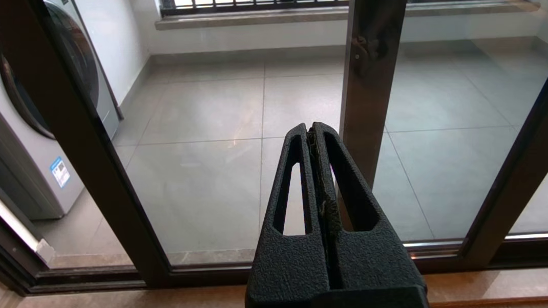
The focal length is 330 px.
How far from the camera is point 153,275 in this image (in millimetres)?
1014

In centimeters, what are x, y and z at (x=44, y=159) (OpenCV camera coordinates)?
(-78.0, 1.8, 114.1)

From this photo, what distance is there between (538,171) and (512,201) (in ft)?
0.319

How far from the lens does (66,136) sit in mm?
637

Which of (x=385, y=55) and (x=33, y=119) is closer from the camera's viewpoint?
(x=385, y=55)

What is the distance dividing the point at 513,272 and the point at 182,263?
1034 millimetres

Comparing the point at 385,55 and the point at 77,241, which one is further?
the point at 77,241

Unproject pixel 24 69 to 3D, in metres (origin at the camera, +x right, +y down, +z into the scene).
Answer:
(-0.404, -0.137, 0.539)

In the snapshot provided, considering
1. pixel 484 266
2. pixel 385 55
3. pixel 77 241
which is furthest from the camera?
pixel 77 241

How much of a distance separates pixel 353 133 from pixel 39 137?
41.10 inches

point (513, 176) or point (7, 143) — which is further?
point (7, 143)

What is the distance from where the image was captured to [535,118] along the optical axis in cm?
55.2

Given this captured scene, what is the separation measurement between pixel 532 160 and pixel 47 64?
2.867 ft

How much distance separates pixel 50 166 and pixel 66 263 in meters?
0.346

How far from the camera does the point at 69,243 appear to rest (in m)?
1.248

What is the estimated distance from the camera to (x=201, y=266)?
3.289 feet

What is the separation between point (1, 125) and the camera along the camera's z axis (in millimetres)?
980

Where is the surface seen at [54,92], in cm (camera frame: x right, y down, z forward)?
(-37.7, -10.6, 57.1)

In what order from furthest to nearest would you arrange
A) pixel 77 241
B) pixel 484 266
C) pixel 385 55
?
pixel 77 241, pixel 484 266, pixel 385 55

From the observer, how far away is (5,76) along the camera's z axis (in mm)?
955

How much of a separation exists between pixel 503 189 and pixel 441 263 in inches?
12.93

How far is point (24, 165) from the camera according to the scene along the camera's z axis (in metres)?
1.104

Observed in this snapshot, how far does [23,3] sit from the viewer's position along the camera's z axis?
47.2 centimetres
